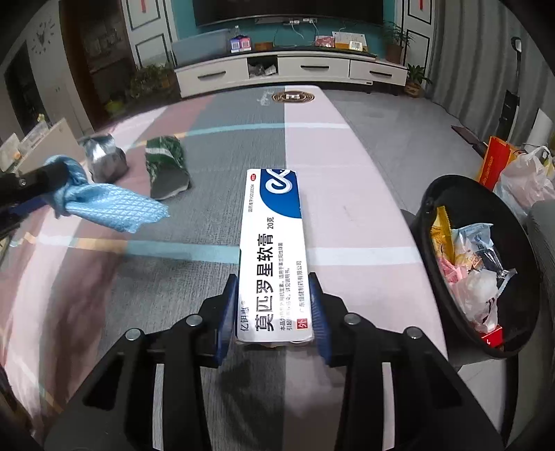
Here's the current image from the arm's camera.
the white ointment box width across ... 38 mm
camera-to-white ointment box distance ... 125 mm
